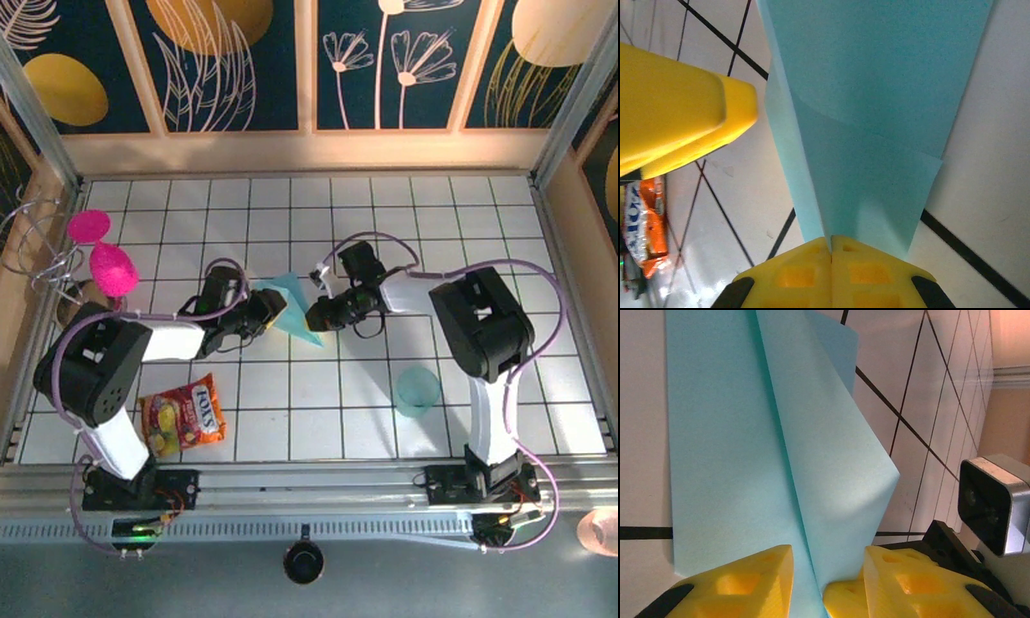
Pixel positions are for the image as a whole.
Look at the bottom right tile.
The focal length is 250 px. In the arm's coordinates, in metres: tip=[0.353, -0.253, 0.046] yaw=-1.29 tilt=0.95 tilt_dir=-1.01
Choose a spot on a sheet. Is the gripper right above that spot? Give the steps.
Sheet: pixel (728, 438)
Going straight down, the gripper lands at: (763, 530)
Gap right in the image ≈ -0.014 m
Gap up in the image ≈ 0.042 m
Image right, in the arm's axes = (cos(yaw), sin(yaw)) = (cos(-1.29), sin(-1.29)) = (0.277, -0.961)
Image up, in the arm's axes = (-sin(yaw), cos(yaw)) = (0.961, 0.277)
Move = gap right × image right + gap up × image up = -0.014 × (0.277, -0.961) + 0.042 × (0.961, 0.277) = (0.036, 0.025) m
Goal = tip + move = (0.353, -0.253) + (0.036, 0.025) = (0.389, -0.228) m
Distance to move = √(0.036² + 0.025²) = 0.044 m
Lined up (within 0.02 m)? 0.044 ≥ 0.02, so no
